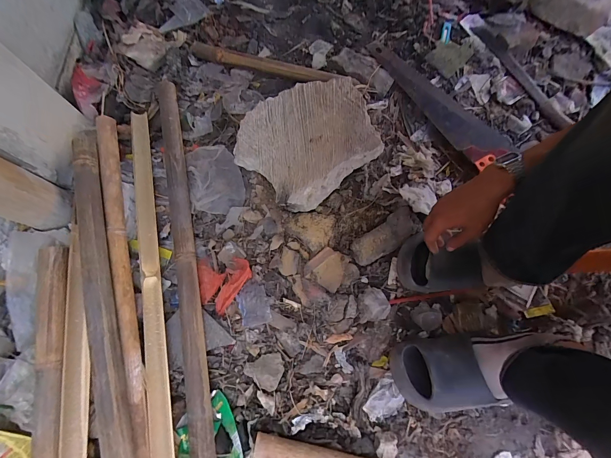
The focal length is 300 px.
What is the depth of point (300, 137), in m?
0.628
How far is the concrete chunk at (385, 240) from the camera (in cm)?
62.3
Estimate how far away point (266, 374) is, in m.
0.580
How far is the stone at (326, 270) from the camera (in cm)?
62.6
